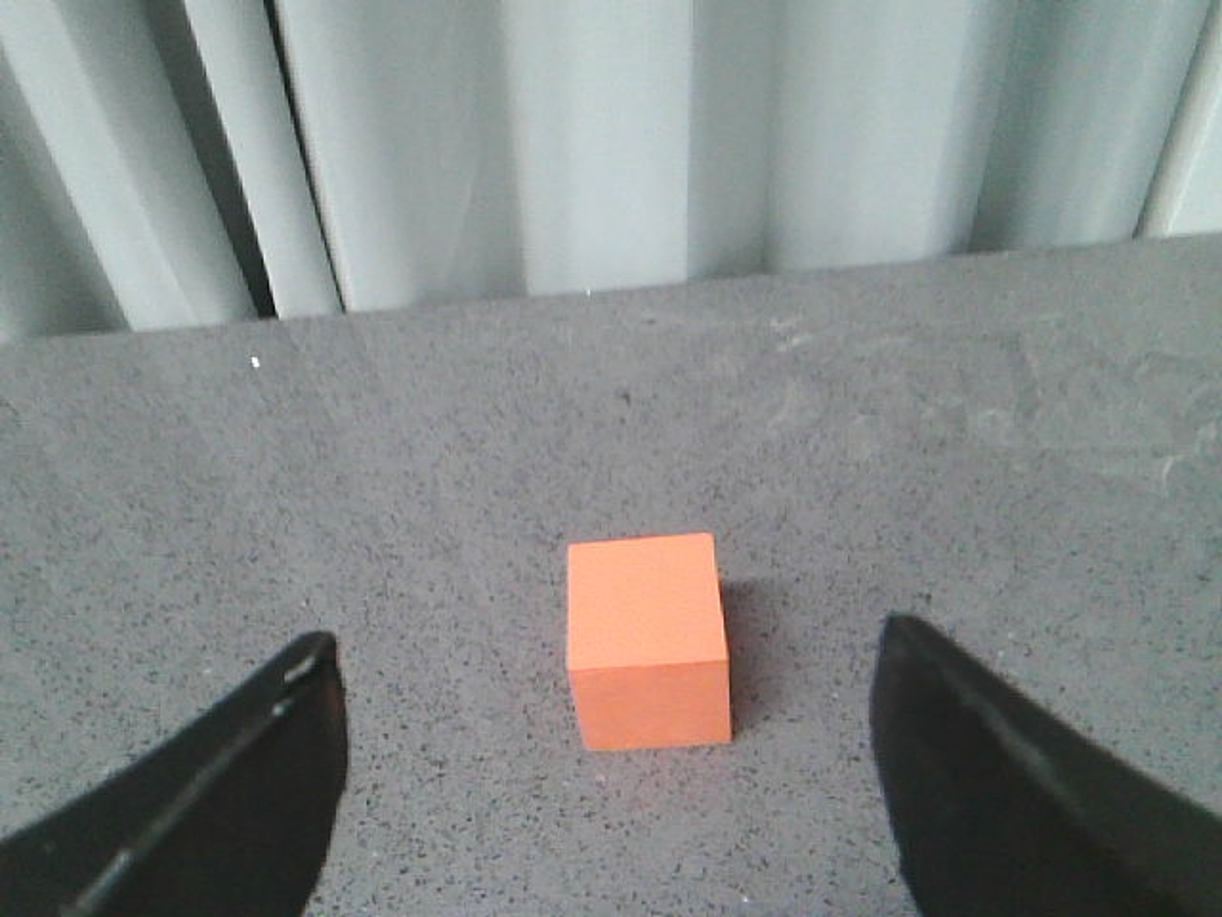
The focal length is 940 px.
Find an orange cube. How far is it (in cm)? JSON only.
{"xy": [646, 629], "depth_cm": 34.9}
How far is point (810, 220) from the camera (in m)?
0.62
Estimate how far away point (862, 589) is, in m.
0.43
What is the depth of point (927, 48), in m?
0.53
